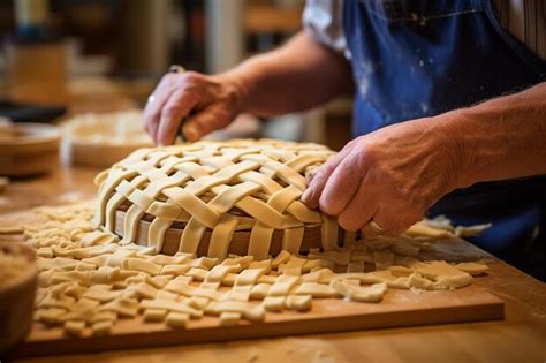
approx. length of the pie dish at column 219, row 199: 26 centimetres.
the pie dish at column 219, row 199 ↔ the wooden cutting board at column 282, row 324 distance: 17 centimetres.
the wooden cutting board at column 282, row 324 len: 44 centimetres.
